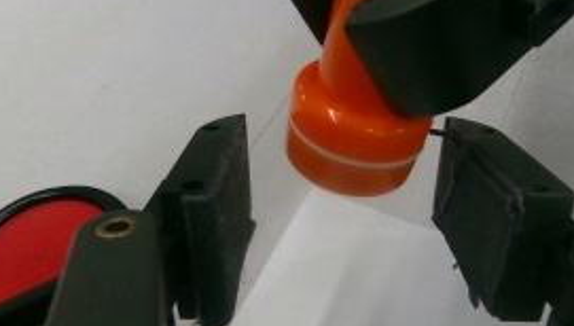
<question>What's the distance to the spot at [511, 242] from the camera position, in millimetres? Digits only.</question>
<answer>73</answer>
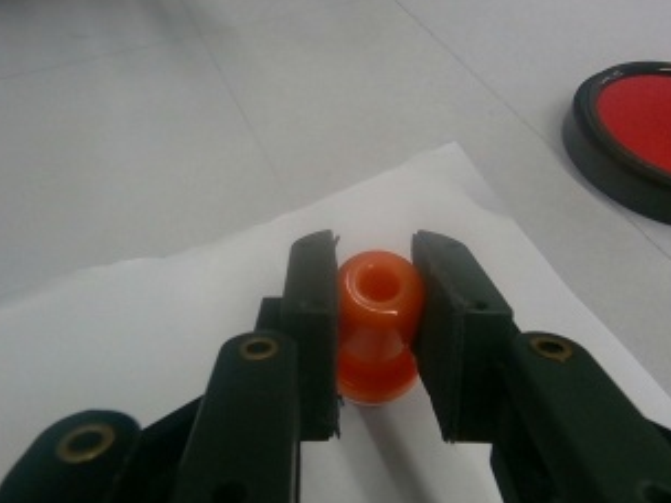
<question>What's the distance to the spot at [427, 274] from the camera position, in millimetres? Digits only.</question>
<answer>82</answer>
